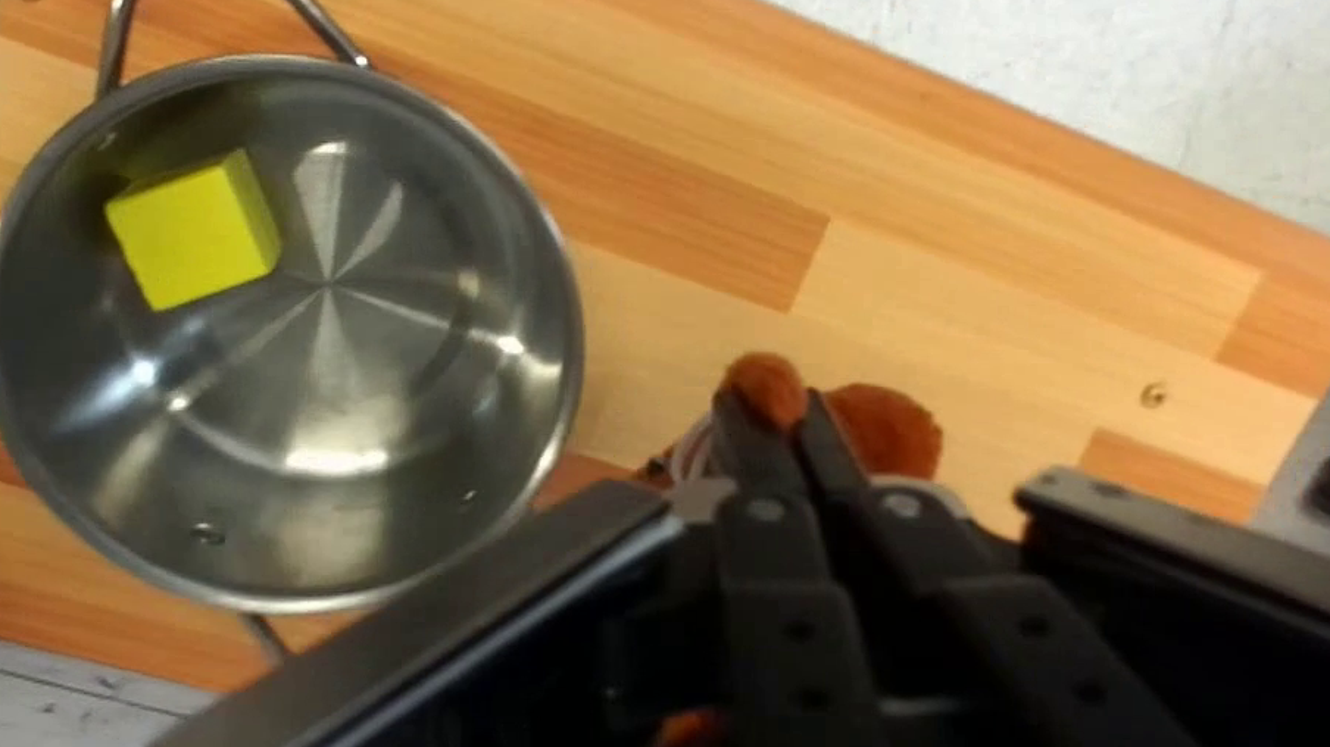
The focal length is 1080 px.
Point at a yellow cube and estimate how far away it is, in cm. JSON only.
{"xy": [191, 236], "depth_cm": 26.5}
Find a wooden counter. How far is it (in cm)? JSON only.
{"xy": [965, 309], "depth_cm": 31.8}
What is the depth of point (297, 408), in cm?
29.9
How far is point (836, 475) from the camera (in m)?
0.139
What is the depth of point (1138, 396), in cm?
33.5
